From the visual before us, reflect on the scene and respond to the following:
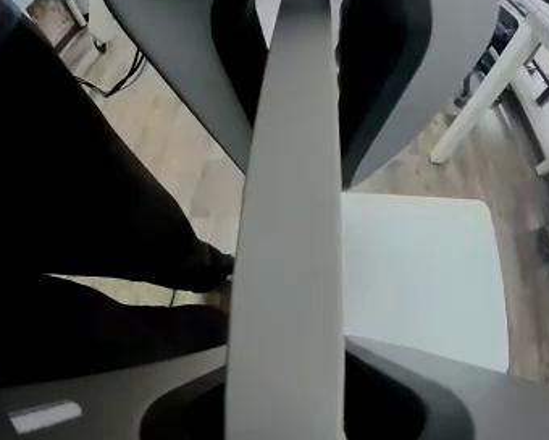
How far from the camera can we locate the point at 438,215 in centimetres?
43.2

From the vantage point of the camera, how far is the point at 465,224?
1.369 feet

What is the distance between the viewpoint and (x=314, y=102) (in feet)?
0.216

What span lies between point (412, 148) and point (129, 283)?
132.4 cm

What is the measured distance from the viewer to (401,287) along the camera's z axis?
40.0 cm

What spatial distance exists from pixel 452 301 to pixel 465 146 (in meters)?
0.959

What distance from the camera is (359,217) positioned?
45.3cm

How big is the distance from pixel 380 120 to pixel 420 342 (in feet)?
1.472

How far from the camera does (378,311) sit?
0.392 m

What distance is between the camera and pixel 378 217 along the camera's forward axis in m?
0.448

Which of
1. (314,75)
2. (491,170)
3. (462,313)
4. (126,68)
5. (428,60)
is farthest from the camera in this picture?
(126,68)

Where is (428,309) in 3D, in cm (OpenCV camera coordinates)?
(27.8, 16.9, 37.8)

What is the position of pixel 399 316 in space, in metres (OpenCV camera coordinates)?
(0.219, 0.175, 0.383)

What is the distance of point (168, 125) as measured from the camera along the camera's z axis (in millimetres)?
1143

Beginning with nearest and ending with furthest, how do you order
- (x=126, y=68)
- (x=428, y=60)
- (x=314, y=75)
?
(x=428, y=60) < (x=314, y=75) < (x=126, y=68)

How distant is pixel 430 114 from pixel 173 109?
1363 mm

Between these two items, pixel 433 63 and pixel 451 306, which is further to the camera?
pixel 451 306

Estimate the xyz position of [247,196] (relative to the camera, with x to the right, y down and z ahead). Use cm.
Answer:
(-0.6, -0.6, 5.8)

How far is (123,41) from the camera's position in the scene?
4.994 ft

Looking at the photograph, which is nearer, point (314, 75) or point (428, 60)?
point (428, 60)

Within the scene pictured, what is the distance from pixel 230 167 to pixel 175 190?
255 mm

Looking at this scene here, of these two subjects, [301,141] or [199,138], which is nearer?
[301,141]

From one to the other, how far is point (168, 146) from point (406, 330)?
116.7 cm
